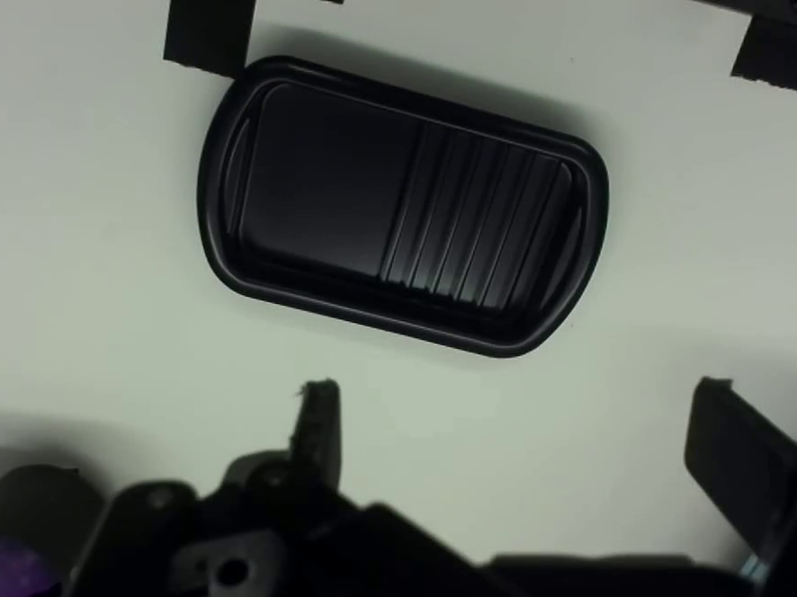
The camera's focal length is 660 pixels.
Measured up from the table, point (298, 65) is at 0.8 inches.
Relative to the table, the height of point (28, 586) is 2.5 inches.
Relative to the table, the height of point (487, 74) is 0.0 inches.
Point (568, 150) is 0.7 inches above the table.
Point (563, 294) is 0.8 inches above the table.
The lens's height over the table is 17.3 inches.
